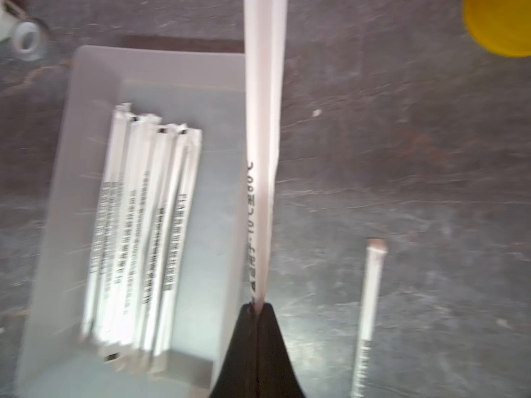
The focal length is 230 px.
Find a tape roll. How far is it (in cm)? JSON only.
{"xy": [29, 39], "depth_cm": 29.6}
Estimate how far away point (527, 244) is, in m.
0.199
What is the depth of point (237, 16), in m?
0.257
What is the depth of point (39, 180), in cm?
28.1
